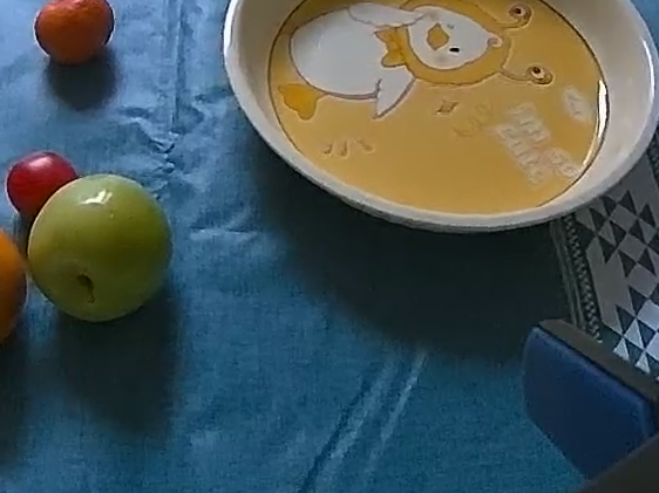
Question: Suppose the photo fades out column by column, beginning on the left. Is the green apple gone before the middle of the picture?
a. no b. yes
Answer: b

Question: In a horizontally flipped, selfie-style version of this photo, is the green apple on the right or left?
a. right b. left
Answer: a

